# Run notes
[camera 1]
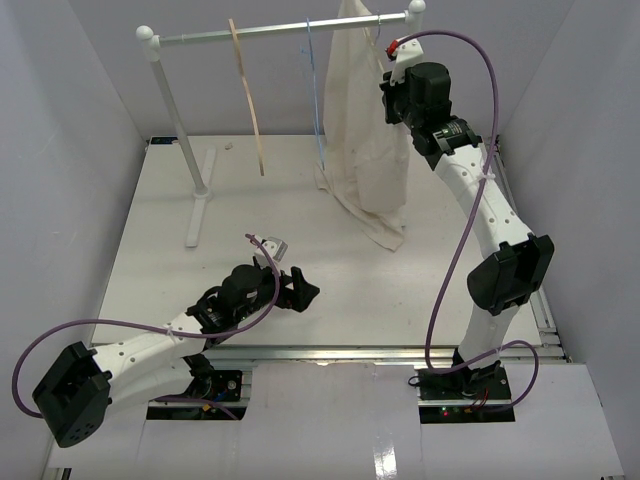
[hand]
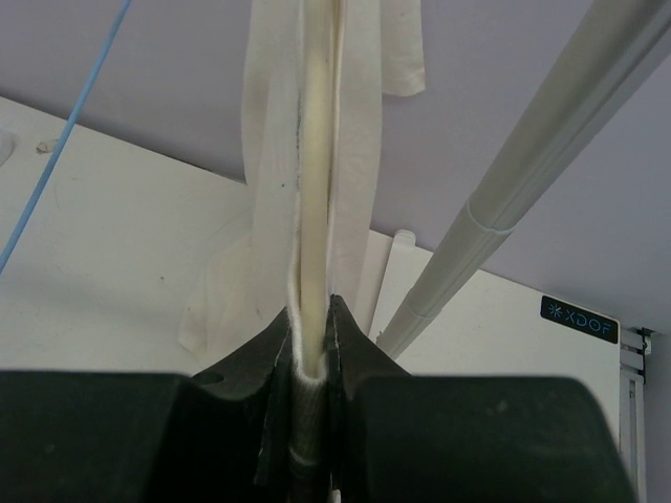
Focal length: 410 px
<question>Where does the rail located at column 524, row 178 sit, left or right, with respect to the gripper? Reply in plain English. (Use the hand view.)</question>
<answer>I'm going with right.</answer>
